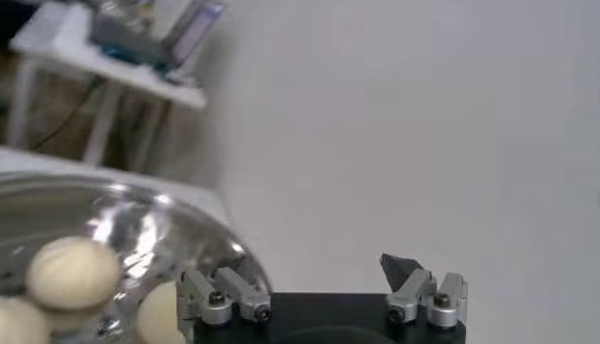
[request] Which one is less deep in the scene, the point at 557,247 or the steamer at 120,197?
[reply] point at 557,247
